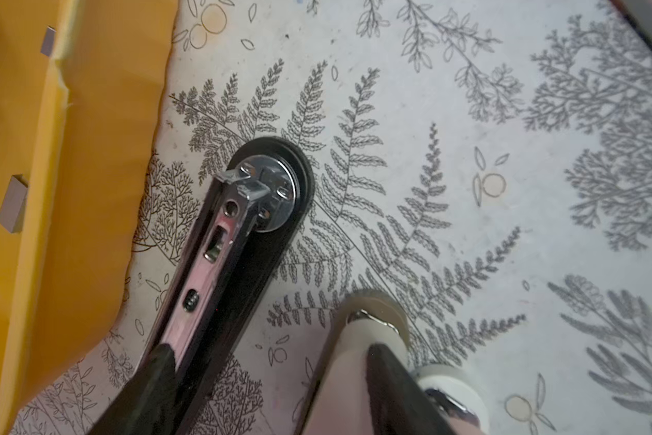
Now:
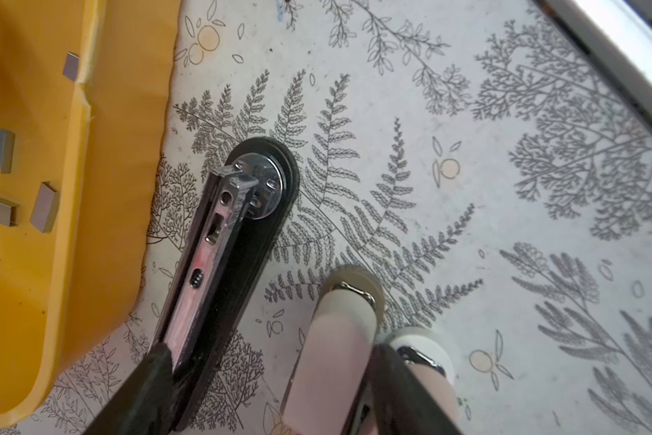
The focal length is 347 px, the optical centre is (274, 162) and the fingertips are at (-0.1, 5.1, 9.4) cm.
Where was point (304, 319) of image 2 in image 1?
[312, 348]
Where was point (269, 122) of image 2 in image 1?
[281, 120]
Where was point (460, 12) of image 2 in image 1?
[516, 3]
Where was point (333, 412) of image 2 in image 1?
out of view
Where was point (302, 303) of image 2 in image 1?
[311, 330]
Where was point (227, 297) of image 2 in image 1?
[223, 318]
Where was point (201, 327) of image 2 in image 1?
[195, 353]
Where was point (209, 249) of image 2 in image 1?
[208, 267]
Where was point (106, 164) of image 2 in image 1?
[86, 161]
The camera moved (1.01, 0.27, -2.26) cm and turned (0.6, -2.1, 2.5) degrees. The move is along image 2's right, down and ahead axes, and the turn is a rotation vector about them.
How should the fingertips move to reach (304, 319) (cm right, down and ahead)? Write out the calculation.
In image 1: (312, 348)
Lens distortion: small
Corrected for the turn = (312, 348) rotated by (-0.6, 2.1, -2.5) degrees = (333, 352)
Parallax in y = 352 − 319 = 33 px
Pixels from centre = 352 − 162 = 190 px
Depth = (focal length × move down − pixels from centre × move ahead) / parallax = (347 × 0.27 − 190 × (-2.26)) / 33 = (93.69 − (-429.4)) / 33 = 523.09 / 33 = 15.9 cm
Right of the camera ≈ 1.3 cm
Down from the camera ≈ 6.7 cm
Offset = (right, down, depth) − fingertips = (1.3, 6.7, 15.9) − (-0.1, 5.1, 9.4) = (1.4, 1.6, 6.5) cm
Between the fingers? no
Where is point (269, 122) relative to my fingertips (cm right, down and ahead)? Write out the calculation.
In image 1: (281, 120)
Lens distortion: small
Corrected for the turn = (281, 120) rotated by (-0.6, 2.1, -2.5) degrees = (292, 123)
Parallax in x = 292 − 269 = 23 px
Pixels from centre = 292 − 274 = 18 px
Depth = (focal length × move right − pixels from centre × move ahead) / parallax = (347 × 1.01 − 18 × (-2.26)) / 23 = (350.47 − (-40.68)) / 23 = 391.15 / 23 = 17.0 cm
Right of the camera ≈ -0.3 cm
Down from the camera ≈ -1.8 cm
Offset = (right, down, depth) − fingertips = (-0.3, -1.8, 17.0) − (-0.1, 5.1, 9.4) = (-0.2, -6.9, 7.6) cm
Between the fingers? no
